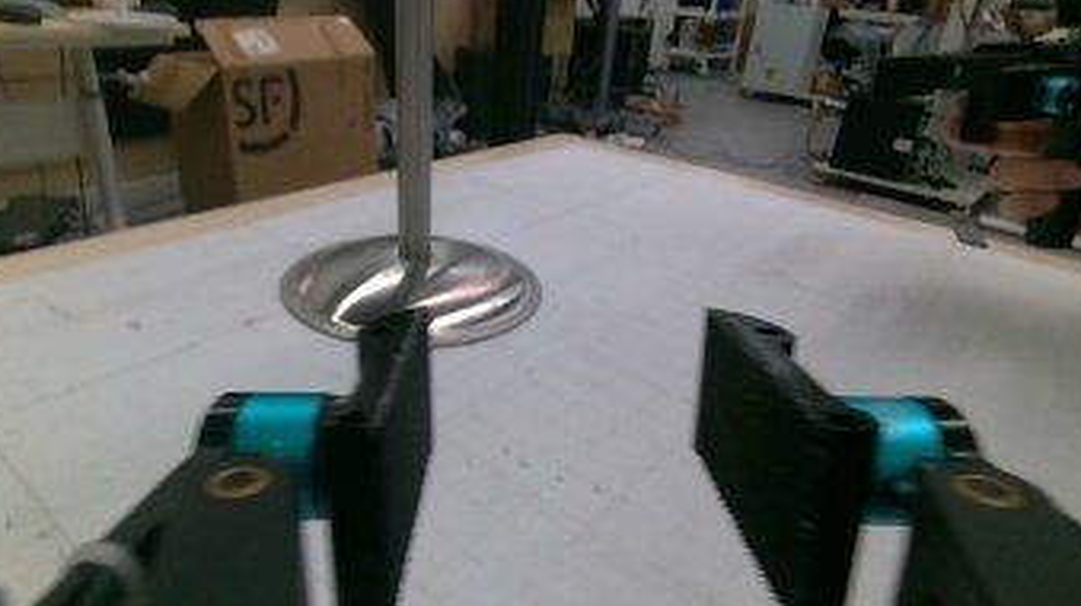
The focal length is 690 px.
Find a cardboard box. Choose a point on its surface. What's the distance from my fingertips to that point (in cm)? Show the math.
Where the fingertips would meet: at (559, 377), depth ≈ 11.4 cm
Cardboard box: at (269, 100), depth ≈ 183.1 cm
Forward = object depth − fingertip depth = 183.1 − 11.4 = 171.7 cm
Right of the fingertips ≈ -62.4 cm
Down from the fingertips ≈ -62.2 cm
Distance = √(forward² + right² + down²) = √(171.7² + (-62.4)² + (-62.2)²) = 193.0 cm
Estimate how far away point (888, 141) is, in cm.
287.3
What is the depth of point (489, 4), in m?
3.272
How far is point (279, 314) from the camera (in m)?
0.366
